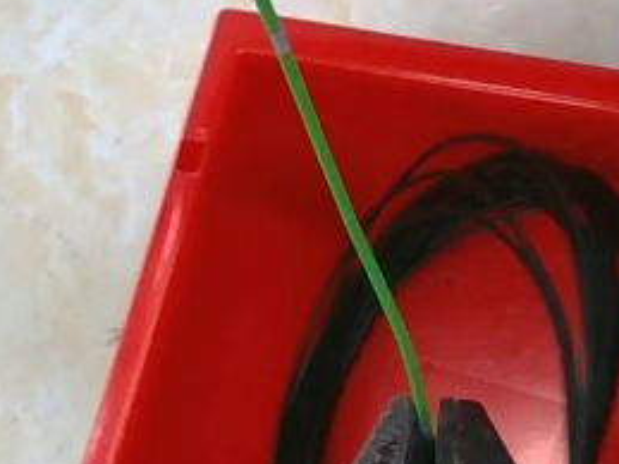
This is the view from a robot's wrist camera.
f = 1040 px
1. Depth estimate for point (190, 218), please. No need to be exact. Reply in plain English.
Looking through the camera, point (190, 218) is about 234 millimeters away.
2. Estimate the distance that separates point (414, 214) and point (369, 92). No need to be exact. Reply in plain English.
Between point (414, 214) and point (369, 92), the distance is 57 millimeters.
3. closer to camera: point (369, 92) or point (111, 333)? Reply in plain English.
Of point (369, 92) and point (111, 333), the camera is closer to point (369, 92).
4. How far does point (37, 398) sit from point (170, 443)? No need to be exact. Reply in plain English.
Point (170, 443) and point (37, 398) are 118 millimeters apart.
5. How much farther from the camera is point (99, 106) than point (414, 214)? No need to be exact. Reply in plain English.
How much farther point (99, 106) is than point (414, 214) from the camera: 81 millimeters.
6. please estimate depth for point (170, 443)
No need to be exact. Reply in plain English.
Point (170, 443) lies at roughly 243 millimeters from the camera.
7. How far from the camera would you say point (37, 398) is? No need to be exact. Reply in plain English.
The range from the camera to point (37, 398) is 347 millimeters.
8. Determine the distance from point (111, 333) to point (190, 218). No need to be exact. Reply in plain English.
The Euclidean distance from point (111, 333) to point (190, 218) measures 115 millimeters.
